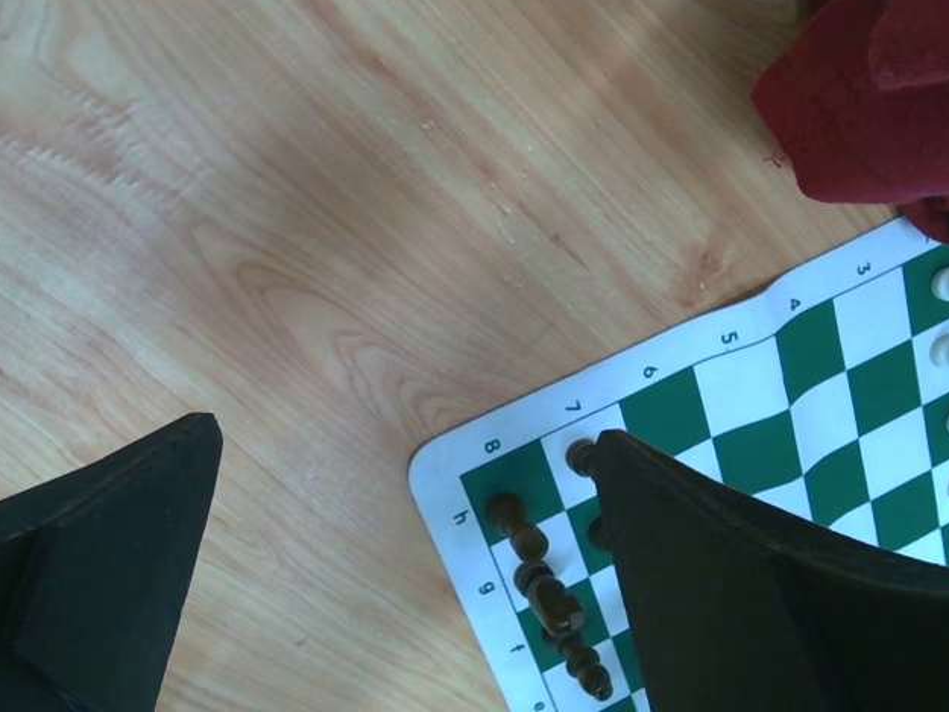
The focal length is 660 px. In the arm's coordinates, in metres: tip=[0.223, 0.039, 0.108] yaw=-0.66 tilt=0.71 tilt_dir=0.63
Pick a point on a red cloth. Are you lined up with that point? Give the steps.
Red cloth: pixel (884, 131)
Spot straight below the gripper: (344, 352)
Error right in the picture ≈ 0.096 m
Error up in the picture ≈ 0.068 m
Picture right, in the arm's axes = (cos(yaw), sin(yaw)) = (cos(-0.66), sin(-0.66)) = (0.790, -0.613)
Picture up, in the arm's axes = (-sin(yaw), cos(yaw)) = (0.613, 0.790)
Move = error right × picture right + error up × picture up = 0.096 × (0.790, -0.613) + 0.068 × (0.613, 0.790) = (0.118, -0.005) m
New position = tip + move = (0.223, 0.039) + (0.118, -0.005) = (0.341, 0.034) m
Distance to move = √(0.118² + (-0.005)²) = 0.118 m
Lined up (within 0.02 m)? 0.118 ≥ 0.02, so no
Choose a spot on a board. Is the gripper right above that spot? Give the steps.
Board: pixel (785, 392)
Spot straight below the gripper: (344, 352)
Error right in the picture ≈ 0.197 m
Error up in the picture ≈ -0.023 m
Picture right, in the arm's axes = (cos(yaw), sin(yaw)) = (cos(-0.66), sin(-0.66)) = (0.790, -0.613)
Picture up, in the arm's axes = (-sin(yaw), cos(yaw)) = (0.613, 0.790)
Move = error right × picture right + error up × picture up = 0.197 × (0.790, -0.613) + (-0.023) × (0.613, 0.790) = (0.142, -0.139) m
New position = tip + move = (0.223, 0.039) + (0.142, -0.139) = (0.365, -0.100) m
Distance to move = √(0.142² + (-0.139)²) = 0.199 m
Lined up (within 0.02 m)? 0.199 ≥ 0.02, so no
